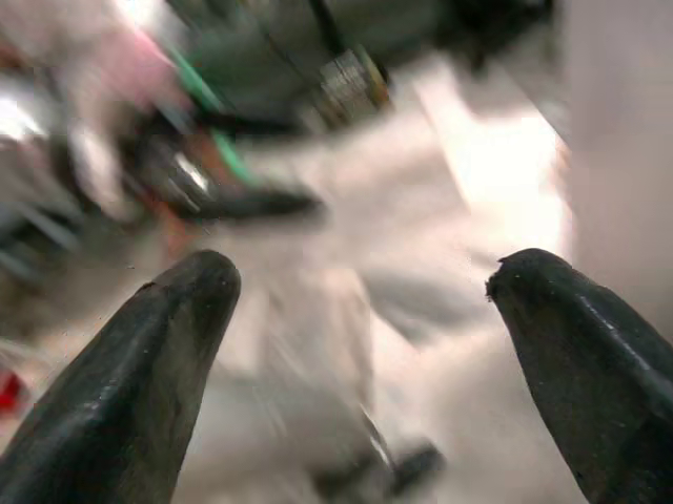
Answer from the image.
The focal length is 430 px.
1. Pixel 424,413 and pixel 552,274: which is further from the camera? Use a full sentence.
As for pixel 424,413 and pixel 552,274, the farther away is pixel 424,413.
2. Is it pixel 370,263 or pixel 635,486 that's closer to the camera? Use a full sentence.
Of the two, pixel 370,263 and pixel 635,486, the one nearest the camera is pixel 635,486.
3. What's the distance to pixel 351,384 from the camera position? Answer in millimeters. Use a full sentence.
From the viewpoint of this photo, pixel 351,384 is 831 mm away.
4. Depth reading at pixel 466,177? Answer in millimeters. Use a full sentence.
The range from the camera to pixel 466,177 is 1063 mm.
